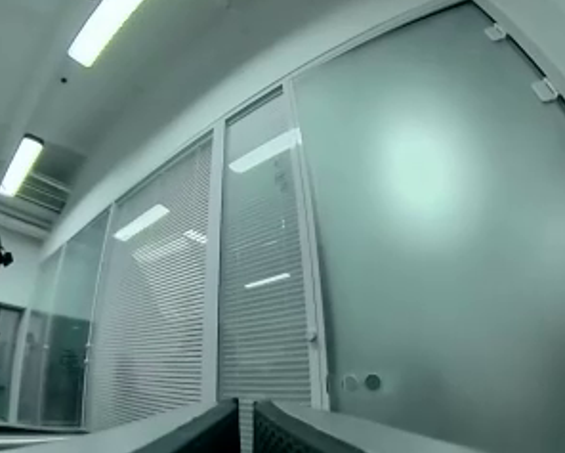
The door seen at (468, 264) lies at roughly 67cm from the camera.
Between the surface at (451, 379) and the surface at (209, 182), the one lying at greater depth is the surface at (209, 182).
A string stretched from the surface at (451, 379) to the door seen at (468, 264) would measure 28cm.
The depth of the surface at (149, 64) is 247cm.
